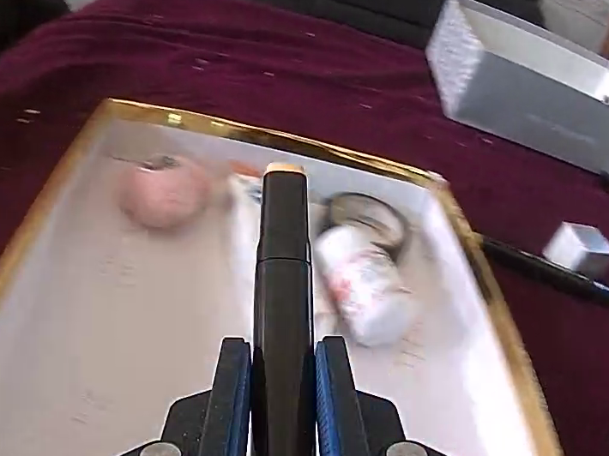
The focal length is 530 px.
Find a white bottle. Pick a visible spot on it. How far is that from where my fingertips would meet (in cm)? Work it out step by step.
Where the fingertips would meet: pixel (275, 361), depth ≈ 13.1 cm
White bottle: pixel (366, 286), depth ≈ 25.4 cm
Ahead = object depth - fingertip depth = 25.4 - 13.1 = 12.3 cm
Right of the fingertips ≈ 4.4 cm
Down from the fingertips ≈ -0.4 cm
Distance = √(ahead² + right² + down²) = √(12.3² + 4.4² + (-0.4)²) = 13.1 cm
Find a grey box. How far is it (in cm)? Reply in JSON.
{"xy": [509, 77], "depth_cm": 51.7}
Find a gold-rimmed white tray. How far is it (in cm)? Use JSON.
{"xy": [99, 321], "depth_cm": 22.8}
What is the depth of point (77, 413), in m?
0.188
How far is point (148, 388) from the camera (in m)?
0.208
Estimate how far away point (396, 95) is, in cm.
56.7
